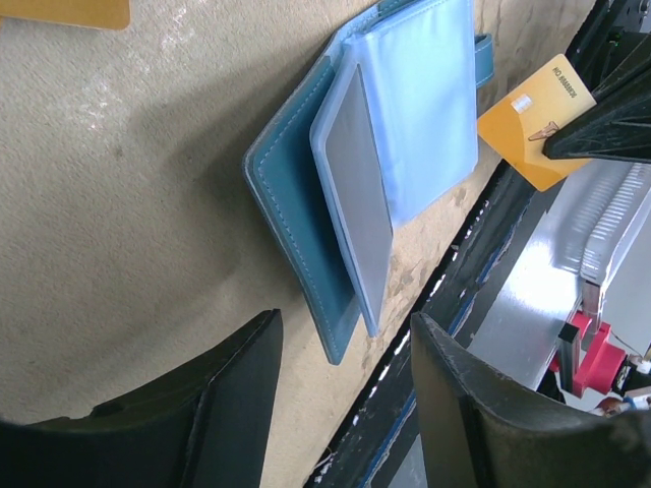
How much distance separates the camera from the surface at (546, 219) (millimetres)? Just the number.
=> 418
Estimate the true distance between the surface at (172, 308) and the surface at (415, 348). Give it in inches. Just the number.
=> 3.2
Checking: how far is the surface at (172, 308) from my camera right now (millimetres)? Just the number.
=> 151
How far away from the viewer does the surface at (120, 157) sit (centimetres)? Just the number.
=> 12.2
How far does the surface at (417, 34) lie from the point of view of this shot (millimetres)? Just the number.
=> 170
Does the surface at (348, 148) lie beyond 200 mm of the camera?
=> Nope.
